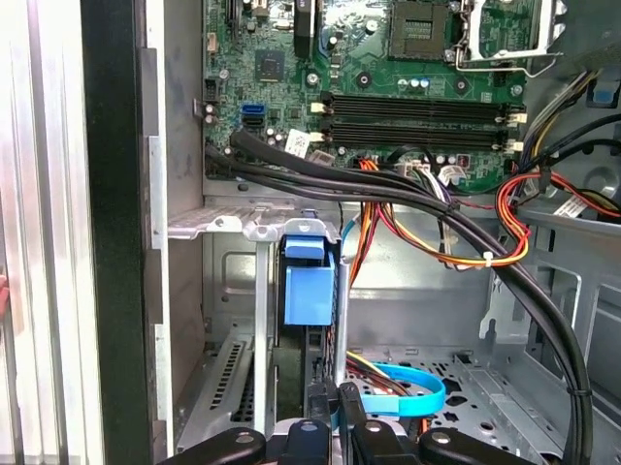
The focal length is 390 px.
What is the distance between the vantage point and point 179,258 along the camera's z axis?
255 mm

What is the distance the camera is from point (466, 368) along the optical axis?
0.311 metres

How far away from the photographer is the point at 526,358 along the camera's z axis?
0.284m

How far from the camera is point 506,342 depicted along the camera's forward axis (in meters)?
0.285

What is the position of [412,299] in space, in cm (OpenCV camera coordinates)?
(9.1, 5.6, 34.0)

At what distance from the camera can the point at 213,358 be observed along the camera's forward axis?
31.0 centimetres

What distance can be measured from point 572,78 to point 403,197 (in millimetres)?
185

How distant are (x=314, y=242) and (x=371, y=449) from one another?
0.284 ft

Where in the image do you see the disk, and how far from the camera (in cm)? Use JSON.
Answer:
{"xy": [310, 290], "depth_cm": 17.2}

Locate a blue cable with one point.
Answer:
(408,401)

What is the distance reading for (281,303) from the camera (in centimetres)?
17.6

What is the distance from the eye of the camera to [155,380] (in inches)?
6.48

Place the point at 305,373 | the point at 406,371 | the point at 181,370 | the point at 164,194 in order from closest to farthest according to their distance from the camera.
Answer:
the point at 164,194
the point at 305,373
the point at 406,371
the point at 181,370

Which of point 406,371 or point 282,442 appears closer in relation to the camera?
point 282,442

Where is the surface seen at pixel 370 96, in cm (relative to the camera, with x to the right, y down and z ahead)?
(4.5, -10.7, 29.1)

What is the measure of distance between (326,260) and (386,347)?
0.200 m

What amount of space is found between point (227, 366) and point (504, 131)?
27.1 centimetres

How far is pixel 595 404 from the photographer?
219 mm

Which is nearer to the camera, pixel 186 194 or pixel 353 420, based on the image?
pixel 353 420
